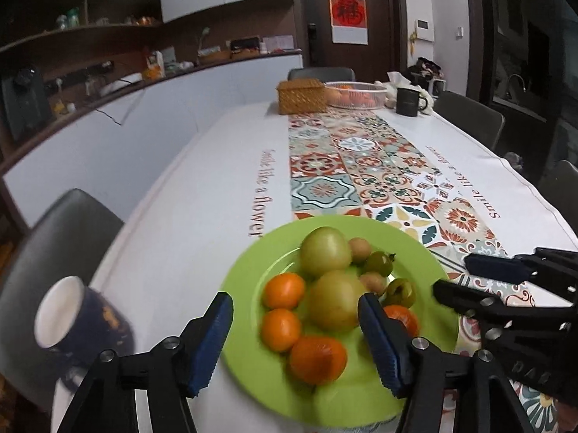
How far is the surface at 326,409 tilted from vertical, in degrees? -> 74
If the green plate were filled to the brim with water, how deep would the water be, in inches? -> 0.7
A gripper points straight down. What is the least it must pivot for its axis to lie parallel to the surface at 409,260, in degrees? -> 74
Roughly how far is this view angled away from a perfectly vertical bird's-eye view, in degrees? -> 52
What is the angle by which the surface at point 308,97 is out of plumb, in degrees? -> 0
